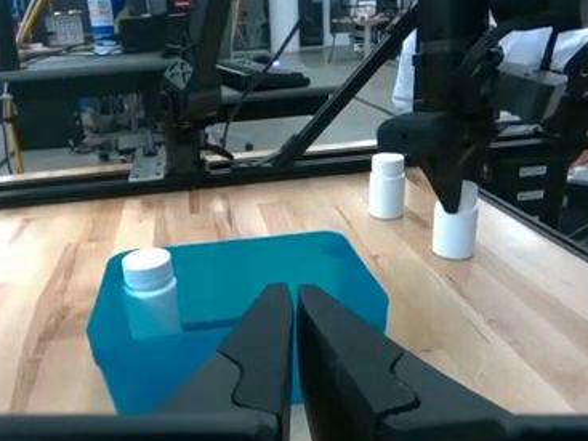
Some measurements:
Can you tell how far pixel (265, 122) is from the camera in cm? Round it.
111
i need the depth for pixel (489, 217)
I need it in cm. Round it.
61
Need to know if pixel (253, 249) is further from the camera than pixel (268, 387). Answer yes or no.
yes
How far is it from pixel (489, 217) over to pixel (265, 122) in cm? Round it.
61
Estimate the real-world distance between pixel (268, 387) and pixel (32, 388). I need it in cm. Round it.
36
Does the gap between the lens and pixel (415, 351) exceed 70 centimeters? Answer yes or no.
no
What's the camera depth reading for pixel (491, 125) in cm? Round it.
46
